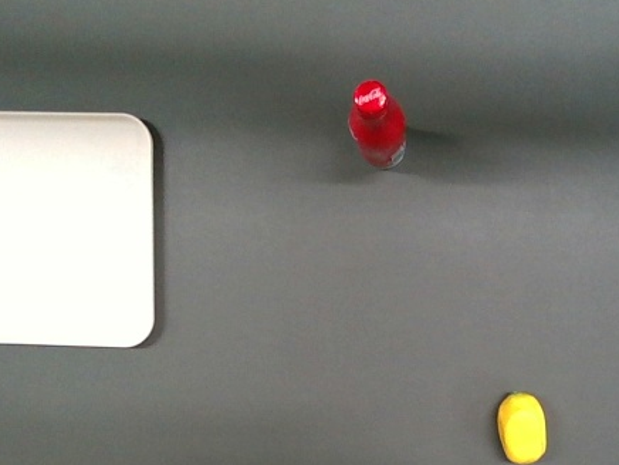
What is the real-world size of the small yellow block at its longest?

7.7 cm

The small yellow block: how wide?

5.1 cm

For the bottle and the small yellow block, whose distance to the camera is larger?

the small yellow block

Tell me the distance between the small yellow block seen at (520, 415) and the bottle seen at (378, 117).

34.3 cm

